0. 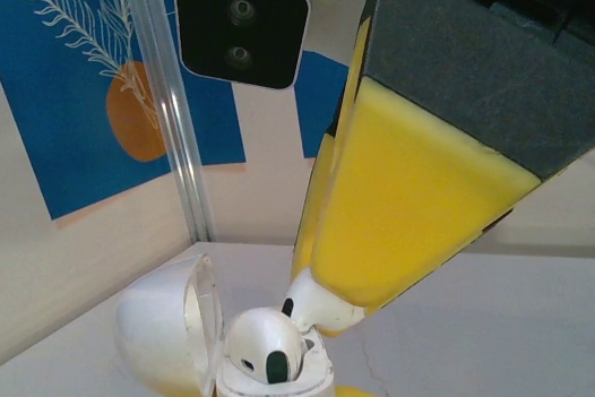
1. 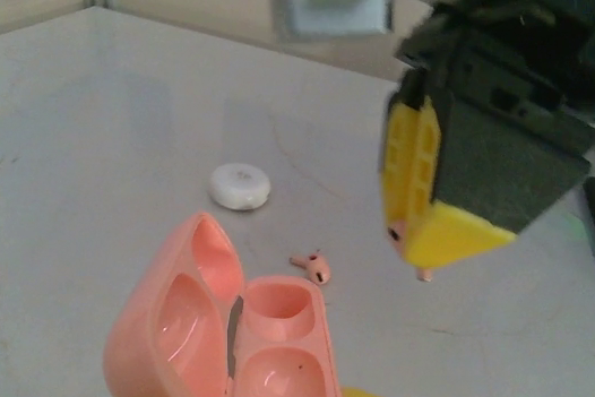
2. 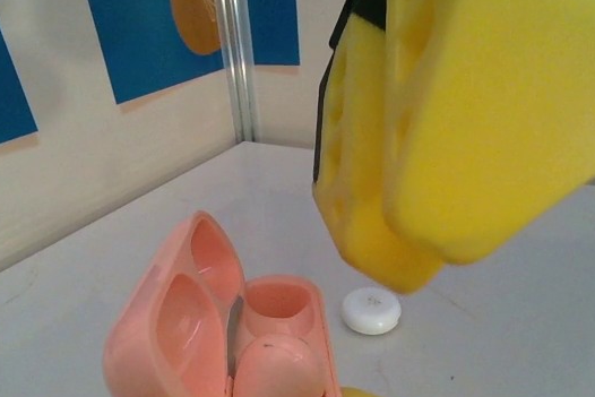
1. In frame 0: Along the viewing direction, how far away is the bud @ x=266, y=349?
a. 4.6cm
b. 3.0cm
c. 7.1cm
c
